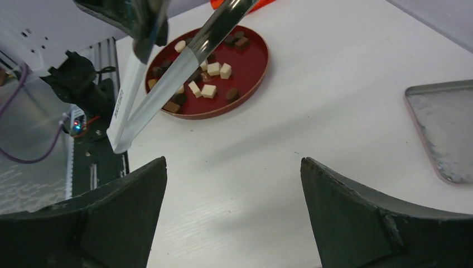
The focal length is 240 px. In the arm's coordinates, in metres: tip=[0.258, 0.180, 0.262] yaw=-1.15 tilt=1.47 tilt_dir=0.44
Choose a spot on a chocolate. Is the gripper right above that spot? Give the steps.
Chocolate: pixel (232, 96)
Spot straight below the gripper: (265, 238)
Offset right in the picture: about -0.048 m
Offset up in the picture: about 0.275 m
Picture right, in the arm's axes = (cos(yaw), sin(yaw)) = (cos(-1.15), sin(-1.15)) = (0.408, -0.913)
Picture up, in the arm's axes = (-sin(yaw), cos(yaw)) = (0.913, 0.408)
Move = offset right * picture right + offset up * picture up = -0.048 * (0.408, -0.913) + 0.275 * (0.913, 0.408) = (0.231, 0.156) m
Target = tip + move = (0.258, 0.180) + (0.231, 0.156) = (0.489, 0.336) m
Length of the move = sqrt(0.231^2 + 0.156^2) = 0.279 m
Lined up (within 0.02 m)? 0.279 >= 0.02, so no
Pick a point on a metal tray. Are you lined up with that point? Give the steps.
Metal tray: pixel (439, 103)
Spot straight below the gripper: (265, 238)
Offset right in the picture: about 0.317 m
Offset up in the picture: about 0.207 m
Picture right, in the arm's axes = (cos(yaw), sin(yaw)) = (cos(-1.15), sin(-1.15)) = (0.408, -0.913)
Picture up, in the arm's axes = (-sin(yaw), cos(yaw)) = (0.913, 0.408)
Move = offset right * picture right + offset up * picture up = 0.317 * (0.408, -0.913) + 0.207 * (0.913, 0.408) = (0.318, -0.205) m
Target = tip + move = (0.258, 0.180) + (0.318, -0.205) = (0.576, -0.025) m
Length of the move = sqrt(0.318^2 + (-0.205)^2) = 0.378 m
Lined up (within 0.02 m)? 0.378 >= 0.02, so no
